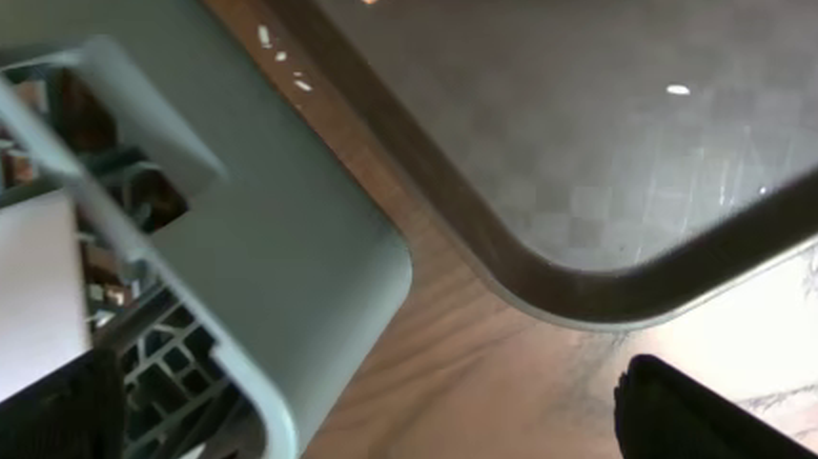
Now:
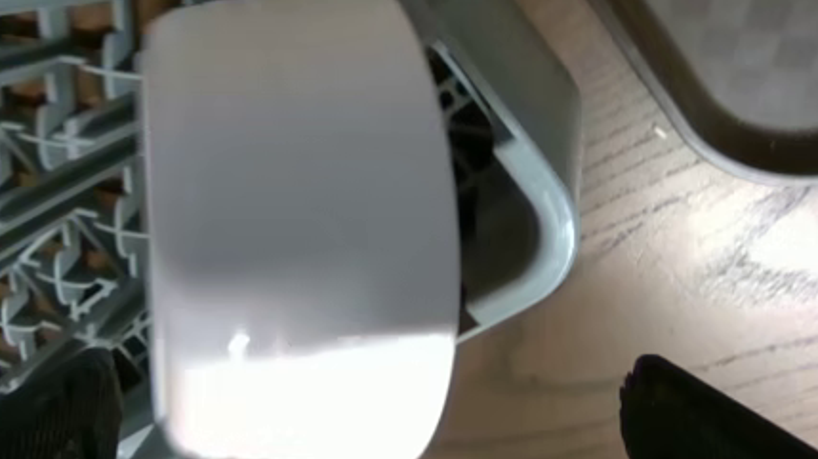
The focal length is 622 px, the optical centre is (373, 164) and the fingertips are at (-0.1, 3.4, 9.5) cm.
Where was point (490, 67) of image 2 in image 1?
[216, 273]
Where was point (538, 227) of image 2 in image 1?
[261, 422]
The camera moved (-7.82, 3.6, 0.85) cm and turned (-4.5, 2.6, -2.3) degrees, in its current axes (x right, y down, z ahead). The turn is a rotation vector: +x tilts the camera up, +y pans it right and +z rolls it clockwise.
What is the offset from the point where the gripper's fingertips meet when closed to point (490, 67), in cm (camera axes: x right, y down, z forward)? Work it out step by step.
Match in image 1: (216, 273)
Lens distortion: small
With the camera's turn undone = (216, 273) rotated by (4.5, -2.6, 2.3) degrees = (184, 217)
Disparity in x = 184 - 490 = -306 px
Pixels from centre = 184 - 373 = -189 px
Depth = (focal length * move right - pixels from centre * move ahead) / disparity = (622 * (-7.82) - (-189) * 0.85) / (-306) = (-4864.04 - (-160.65)) / (-306) = -4703.39 / (-306) = 15.4 cm
Right of the camera = (x - centre x) * depth / focal length = (490 - 373) * 15.4 / 622 = 2.9 cm
Down from the camera = (y - centre y) * depth / focal length = (67 - 164) * 15.4 / 622 = -2.4 cm
From the fingertips = (right, down, depth) - fingertips = (2.9, -2.4, 15.4) - (-0.1, 3.4, 9.5) = (3.0, -5.8, 5.9) cm
Between the fingers? no
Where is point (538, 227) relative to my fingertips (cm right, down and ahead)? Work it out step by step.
Match in image 1: (261, 422)
Lens distortion: small
With the camera's turn undone = (261, 422) rotated by (4.5, -2.6, 2.3) degrees = (226, 363)
Disparity in x = 226 - 538 = -312 px
Pixels from centre = 226 - 373 = -147 px
Depth = (focal length * move right - pixels from centre * move ahead) / disparity = (622 * (-7.82) - (-147) * 0.85) / (-312) = (-4864.04 - (-124.95)) / (-312) = -4739.09 / (-312) = 15.2 cm
Right of the camera = (x - centre x) * depth / focal length = (538 - 373) * 15.2 / 622 = 4.0 cm
Down from the camera = (y - centre y) * depth / focal length = (227 - 164) * 15.2 / 622 = 1.5 cm
From the fingertips = (right, down, depth) - fingertips = (4.0, 1.5, 15.2) - (-0.1, 3.4, 9.5) = (4.1, -1.9, 5.7) cm
Between the fingers? no
